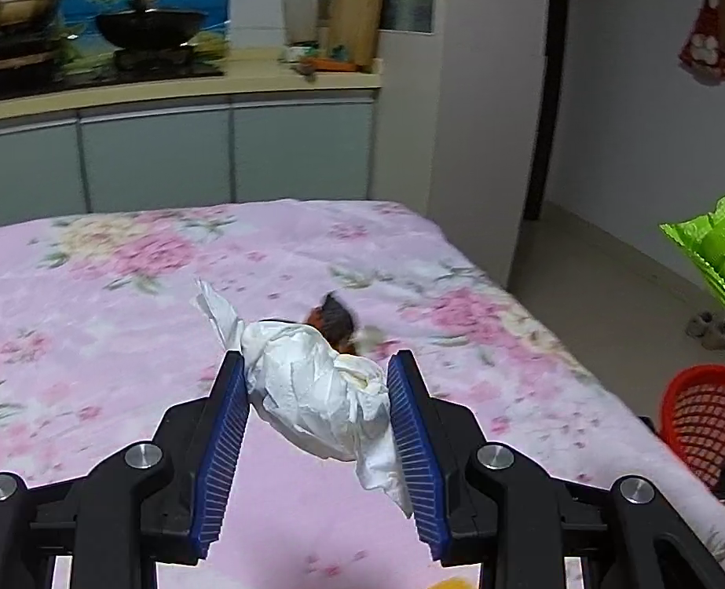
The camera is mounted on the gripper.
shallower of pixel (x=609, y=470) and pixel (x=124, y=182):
Pixel (x=609, y=470)
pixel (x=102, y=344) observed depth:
32.0 cm
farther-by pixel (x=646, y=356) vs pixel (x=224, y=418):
137.8 cm
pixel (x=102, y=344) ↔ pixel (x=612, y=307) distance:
184.0 cm
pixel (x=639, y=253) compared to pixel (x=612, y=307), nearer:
Pixel (x=612, y=307)
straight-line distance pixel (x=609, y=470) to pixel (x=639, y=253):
211.8 cm
